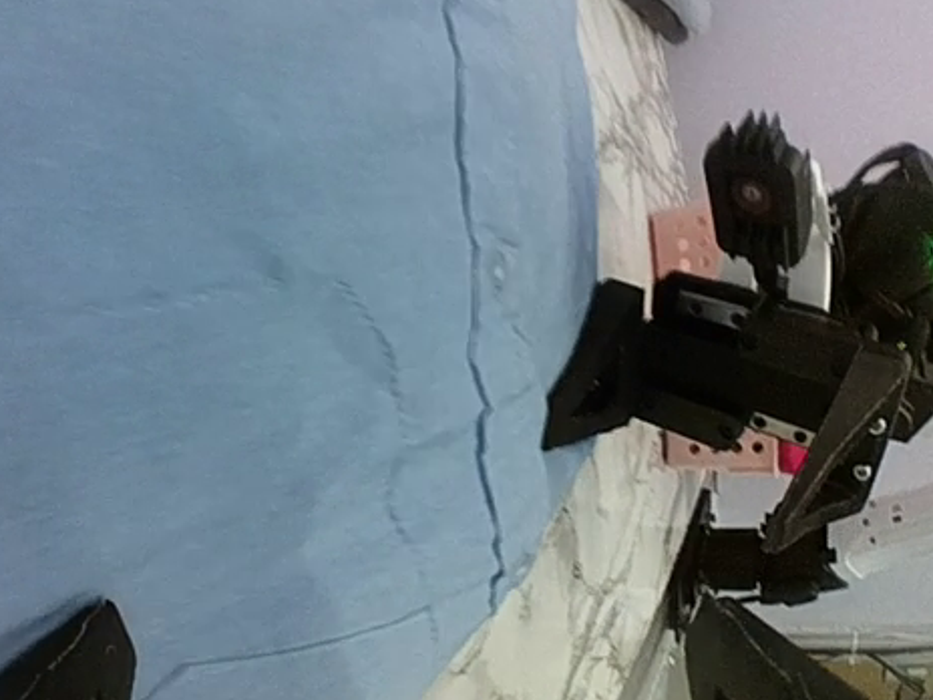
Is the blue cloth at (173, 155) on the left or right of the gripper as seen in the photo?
Left
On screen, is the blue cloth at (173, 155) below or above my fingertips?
Above
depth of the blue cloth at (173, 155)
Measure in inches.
4.3 inches
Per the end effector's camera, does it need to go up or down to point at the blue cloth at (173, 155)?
Up
